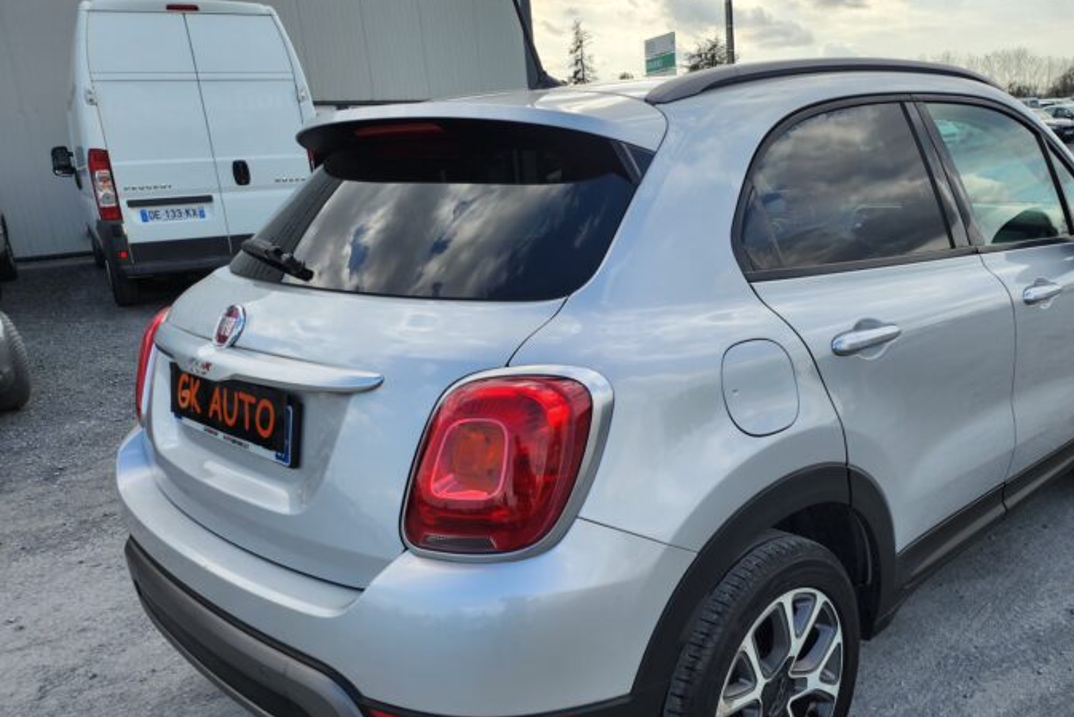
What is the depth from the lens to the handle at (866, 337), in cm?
171.8
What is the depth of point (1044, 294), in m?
2.344
